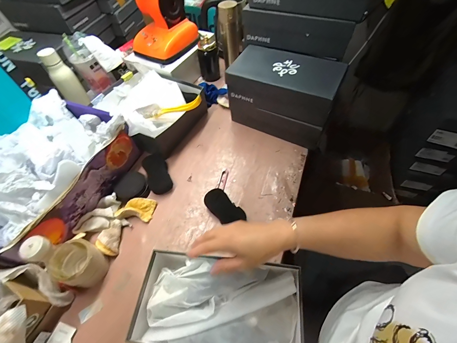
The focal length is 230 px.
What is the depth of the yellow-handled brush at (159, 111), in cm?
69.2
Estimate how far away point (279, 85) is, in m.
0.615
